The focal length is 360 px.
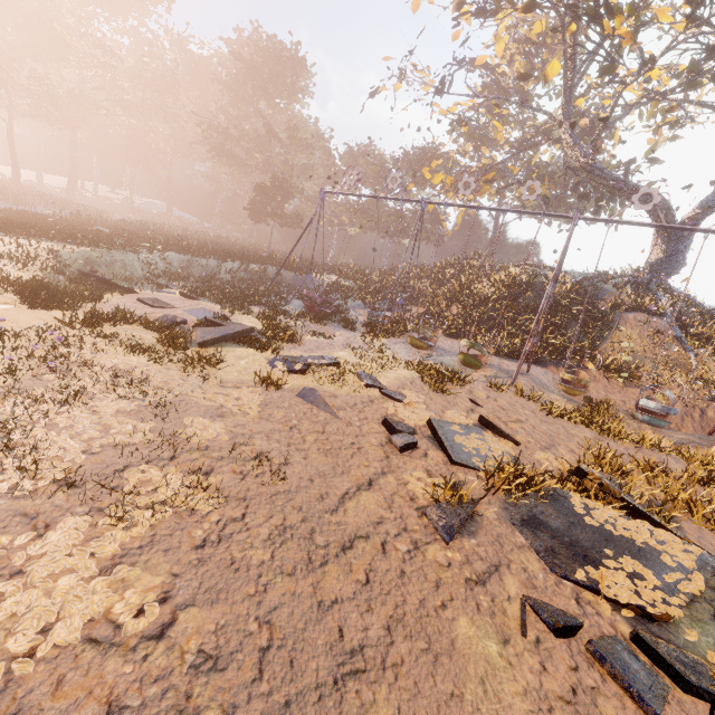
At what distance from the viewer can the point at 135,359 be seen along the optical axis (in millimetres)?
7570

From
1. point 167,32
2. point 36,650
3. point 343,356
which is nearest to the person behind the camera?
point 36,650

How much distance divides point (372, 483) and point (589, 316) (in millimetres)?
18702

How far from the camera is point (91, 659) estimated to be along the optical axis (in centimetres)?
255

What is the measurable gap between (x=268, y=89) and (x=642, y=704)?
198 ft

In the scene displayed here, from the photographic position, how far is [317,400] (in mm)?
8180

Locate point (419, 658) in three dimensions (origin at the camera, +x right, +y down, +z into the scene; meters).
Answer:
(0.58, 2.81, 3.34)

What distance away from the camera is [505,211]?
13773 millimetres

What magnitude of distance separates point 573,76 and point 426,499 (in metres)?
27.4

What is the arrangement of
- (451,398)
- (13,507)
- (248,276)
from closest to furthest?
(13,507)
(451,398)
(248,276)

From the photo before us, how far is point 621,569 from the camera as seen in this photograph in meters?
4.78

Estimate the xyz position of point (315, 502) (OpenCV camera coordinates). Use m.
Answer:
(-0.55, 1.91, 4.71)

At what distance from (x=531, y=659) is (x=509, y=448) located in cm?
476

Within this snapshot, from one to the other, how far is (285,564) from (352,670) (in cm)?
107

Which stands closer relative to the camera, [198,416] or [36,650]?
[36,650]

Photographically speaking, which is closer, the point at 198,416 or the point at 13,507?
the point at 13,507

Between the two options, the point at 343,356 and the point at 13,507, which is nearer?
the point at 13,507

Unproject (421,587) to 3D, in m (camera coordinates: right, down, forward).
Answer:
(0.73, 2.62, 4.08)

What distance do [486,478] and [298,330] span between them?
34.6 ft

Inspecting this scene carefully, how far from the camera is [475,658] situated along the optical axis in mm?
3436

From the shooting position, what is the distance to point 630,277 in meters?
22.6

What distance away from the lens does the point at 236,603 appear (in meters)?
3.17

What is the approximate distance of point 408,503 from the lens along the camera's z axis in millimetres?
5457
